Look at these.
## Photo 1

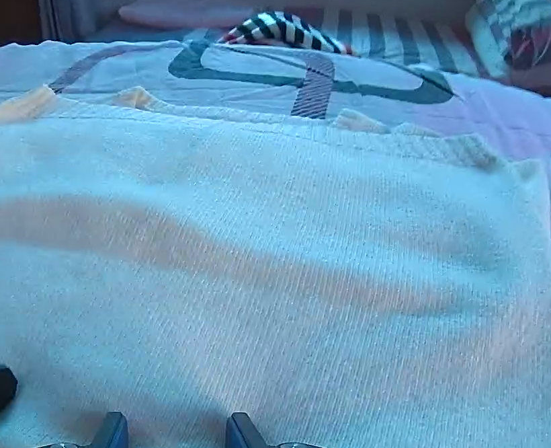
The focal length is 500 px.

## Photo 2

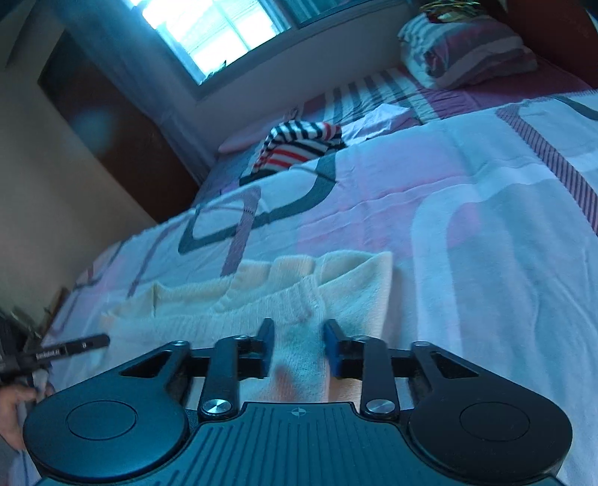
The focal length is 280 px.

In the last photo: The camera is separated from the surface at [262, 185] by 0.365 m.
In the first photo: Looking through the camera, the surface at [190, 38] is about 1.479 m away.
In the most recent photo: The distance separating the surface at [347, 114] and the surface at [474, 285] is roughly 1.172 m.
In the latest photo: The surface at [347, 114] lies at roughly 1.107 m from the camera.
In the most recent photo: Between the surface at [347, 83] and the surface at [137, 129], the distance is 1.616 m.
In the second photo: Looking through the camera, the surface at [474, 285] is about 0.141 m away.
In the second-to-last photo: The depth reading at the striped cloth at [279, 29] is 0.906 m.
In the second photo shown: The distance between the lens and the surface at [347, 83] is 1.428 m.
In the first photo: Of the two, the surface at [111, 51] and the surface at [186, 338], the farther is the surface at [111, 51].
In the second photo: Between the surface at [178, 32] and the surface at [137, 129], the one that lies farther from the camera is the surface at [137, 129].
